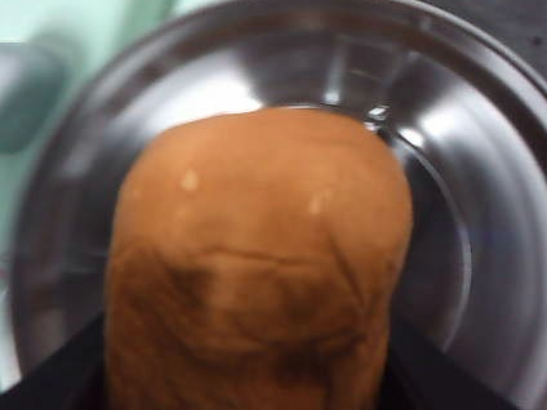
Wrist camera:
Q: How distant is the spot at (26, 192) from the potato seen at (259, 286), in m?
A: 0.097 meters.
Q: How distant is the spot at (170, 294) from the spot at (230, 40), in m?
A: 0.092 meters.
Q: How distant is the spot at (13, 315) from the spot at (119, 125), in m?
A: 0.055 meters.
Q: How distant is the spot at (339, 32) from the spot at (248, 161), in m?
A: 0.081 meters.
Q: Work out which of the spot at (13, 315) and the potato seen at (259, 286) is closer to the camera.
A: The potato seen at (259, 286).
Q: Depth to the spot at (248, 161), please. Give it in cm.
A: 8.3 centimeters.
